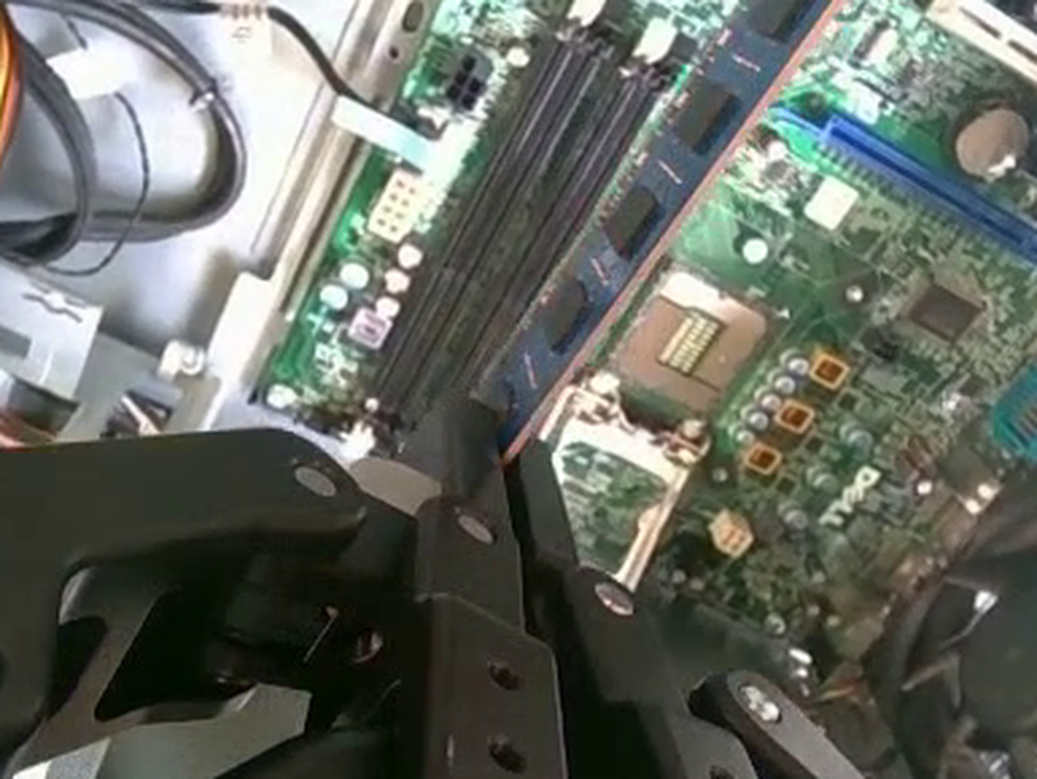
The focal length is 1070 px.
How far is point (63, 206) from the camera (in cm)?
34.0
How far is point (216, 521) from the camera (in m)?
0.10
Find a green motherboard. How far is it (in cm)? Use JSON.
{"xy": [890, 314], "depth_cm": 34.3}
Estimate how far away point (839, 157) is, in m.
0.32
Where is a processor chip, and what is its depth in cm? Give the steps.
Position in the image: (693, 335)
Opposite edges: (658, 394), (722, 294)
Apparent size = √((722 − 658)² + (394 − 294)²) = 119 px
Real size ≈ 3.8 cm
Distance = focal length × real size / apparent size = 1070 × 3.8 / 119 = 34.2 cm
